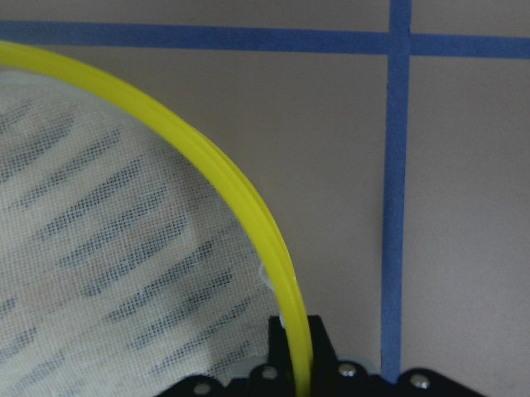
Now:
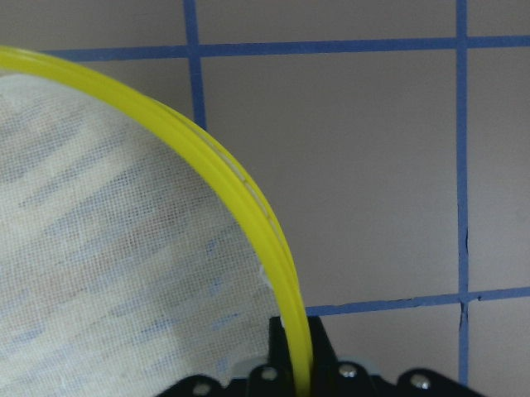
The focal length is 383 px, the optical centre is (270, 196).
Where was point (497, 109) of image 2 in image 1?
[465, 178]
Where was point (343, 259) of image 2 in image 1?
out of view
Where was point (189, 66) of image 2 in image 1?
out of view
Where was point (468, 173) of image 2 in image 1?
[403, 297]
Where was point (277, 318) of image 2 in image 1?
moved
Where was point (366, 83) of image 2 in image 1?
[200, 111]
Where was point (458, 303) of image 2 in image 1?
out of view
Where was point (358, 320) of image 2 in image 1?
out of view
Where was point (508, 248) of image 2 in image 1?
out of view
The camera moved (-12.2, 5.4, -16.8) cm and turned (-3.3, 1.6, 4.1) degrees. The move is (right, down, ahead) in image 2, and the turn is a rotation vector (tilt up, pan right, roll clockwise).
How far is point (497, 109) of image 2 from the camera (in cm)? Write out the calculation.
Same point in image 1: (465, 178)
Lens distortion: small
Without the rotation = (465, 178) rotated by (3.3, -1.6, -4.1) degrees = (450, 143)
Disparity in x = 450 − 497 = -47 px
Pixels from centre = 450 − 270 = 180 px
Depth = (focal length × move right − pixels from centre × move ahead) / disparity = (383 × (-12.2) − 180 × (-16.8)) / (-47) = (-4672.6 − (-3024)) / (-47) = -1648.6 / (-47) = 35.1 cm
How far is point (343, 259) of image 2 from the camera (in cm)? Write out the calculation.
Same point in image 1: out of view, so can't triangulate
Depth ≈ 35.3 cm
